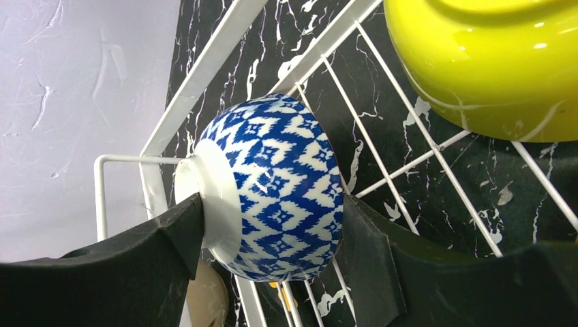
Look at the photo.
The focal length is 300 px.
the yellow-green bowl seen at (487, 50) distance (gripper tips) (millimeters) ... 105
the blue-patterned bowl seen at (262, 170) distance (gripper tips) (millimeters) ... 22
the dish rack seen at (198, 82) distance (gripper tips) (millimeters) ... 80
